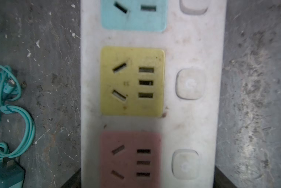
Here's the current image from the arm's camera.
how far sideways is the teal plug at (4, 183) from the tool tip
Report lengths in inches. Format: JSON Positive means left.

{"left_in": 7.6}

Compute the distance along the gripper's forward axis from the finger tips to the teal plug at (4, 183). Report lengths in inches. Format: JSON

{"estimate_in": 1.7}

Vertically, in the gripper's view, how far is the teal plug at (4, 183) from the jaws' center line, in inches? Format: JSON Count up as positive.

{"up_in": -3.3}

